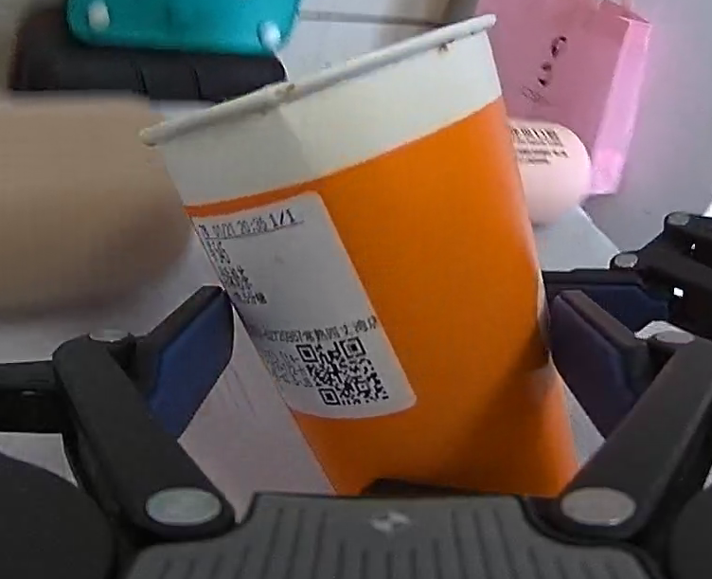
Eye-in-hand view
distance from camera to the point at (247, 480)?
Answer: 22.7 cm
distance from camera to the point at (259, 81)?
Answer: 86.5 cm
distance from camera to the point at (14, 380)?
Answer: 9.7 cm
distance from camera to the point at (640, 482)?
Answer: 6.7 cm
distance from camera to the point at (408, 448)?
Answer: 13.9 cm
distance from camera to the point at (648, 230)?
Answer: 92.9 cm
